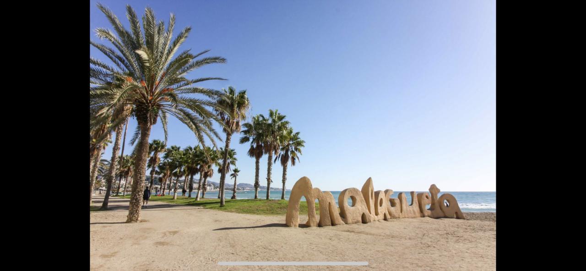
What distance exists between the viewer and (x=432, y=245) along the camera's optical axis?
8.17 metres

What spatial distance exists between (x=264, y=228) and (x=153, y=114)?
7.30 metres

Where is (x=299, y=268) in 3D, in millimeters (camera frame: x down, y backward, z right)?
(2947, -5680, 137)

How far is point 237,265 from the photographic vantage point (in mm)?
5773

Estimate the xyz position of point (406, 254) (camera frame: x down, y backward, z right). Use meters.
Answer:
(3.23, -6.95, 3.08)

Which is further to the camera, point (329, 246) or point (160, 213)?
point (160, 213)

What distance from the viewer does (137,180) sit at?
11.5 meters

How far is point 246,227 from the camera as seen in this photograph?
34.5 ft

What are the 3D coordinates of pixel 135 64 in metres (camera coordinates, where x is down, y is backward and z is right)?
(-3.09, -11.23, -6.92)

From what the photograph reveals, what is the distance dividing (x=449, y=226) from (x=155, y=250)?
1337cm

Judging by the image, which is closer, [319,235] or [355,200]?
[319,235]

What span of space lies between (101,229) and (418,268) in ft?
34.8

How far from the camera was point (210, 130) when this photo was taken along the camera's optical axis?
12609mm

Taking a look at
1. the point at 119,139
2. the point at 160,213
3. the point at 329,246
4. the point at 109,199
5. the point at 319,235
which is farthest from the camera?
the point at 109,199

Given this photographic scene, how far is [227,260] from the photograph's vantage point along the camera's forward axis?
6.08 m

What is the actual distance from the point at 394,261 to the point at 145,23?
12803 millimetres

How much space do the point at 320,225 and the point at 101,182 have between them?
85.5 meters

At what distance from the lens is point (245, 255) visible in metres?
6.52

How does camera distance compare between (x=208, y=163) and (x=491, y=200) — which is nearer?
(x=208, y=163)

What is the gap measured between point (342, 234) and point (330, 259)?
3.49m

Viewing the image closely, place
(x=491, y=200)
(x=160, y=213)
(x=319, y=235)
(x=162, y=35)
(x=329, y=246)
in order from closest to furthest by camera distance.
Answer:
(x=329, y=246)
(x=319, y=235)
(x=162, y=35)
(x=160, y=213)
(x=491, y=200)

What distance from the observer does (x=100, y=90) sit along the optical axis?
984 centimetres

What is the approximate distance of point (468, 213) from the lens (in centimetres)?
2089
